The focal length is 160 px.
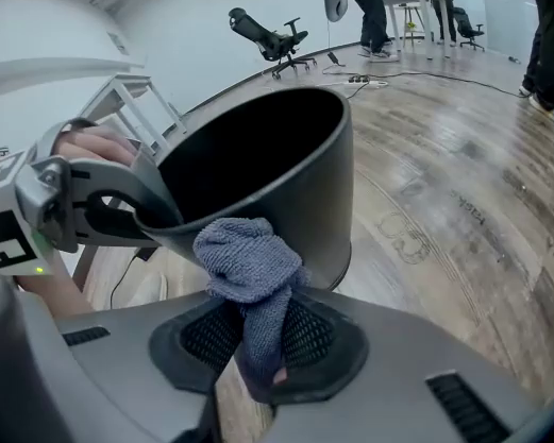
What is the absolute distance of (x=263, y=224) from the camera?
0.293ft

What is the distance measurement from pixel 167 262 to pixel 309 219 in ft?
1.60

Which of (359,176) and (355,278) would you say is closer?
(355,278)

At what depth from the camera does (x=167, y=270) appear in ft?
1.32

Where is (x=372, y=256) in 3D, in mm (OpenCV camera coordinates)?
(168, 64, 265)

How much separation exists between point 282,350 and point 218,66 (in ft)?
12.84

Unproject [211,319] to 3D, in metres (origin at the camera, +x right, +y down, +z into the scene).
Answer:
(-0.030, 0.047, 0.068)

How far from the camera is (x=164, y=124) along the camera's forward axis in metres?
2.17

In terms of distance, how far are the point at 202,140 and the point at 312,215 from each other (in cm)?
18.9

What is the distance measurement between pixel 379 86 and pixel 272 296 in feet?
3.59

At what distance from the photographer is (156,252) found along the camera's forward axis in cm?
46.3

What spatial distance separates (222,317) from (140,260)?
60.5cm

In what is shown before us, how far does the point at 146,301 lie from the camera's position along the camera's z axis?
29.7 centimetres

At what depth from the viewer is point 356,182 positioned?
0.36m

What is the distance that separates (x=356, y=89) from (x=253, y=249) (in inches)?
41.20

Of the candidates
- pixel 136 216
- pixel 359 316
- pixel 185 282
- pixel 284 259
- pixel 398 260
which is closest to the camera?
pixel 359 316

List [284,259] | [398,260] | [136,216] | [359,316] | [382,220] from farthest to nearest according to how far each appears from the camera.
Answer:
1. [382,220]
2. [398,260]
3. [136,216]
4. [284,259]
5. [359,316]

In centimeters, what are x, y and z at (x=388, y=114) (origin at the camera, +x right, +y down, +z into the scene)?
(43.8, -39.5, 47.7)

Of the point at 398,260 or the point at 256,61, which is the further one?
the point at 256,61

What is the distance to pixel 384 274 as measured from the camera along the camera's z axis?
0.24 metres

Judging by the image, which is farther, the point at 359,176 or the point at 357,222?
the point at 359,176

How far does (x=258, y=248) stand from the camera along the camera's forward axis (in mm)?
82

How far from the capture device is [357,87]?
0.67m
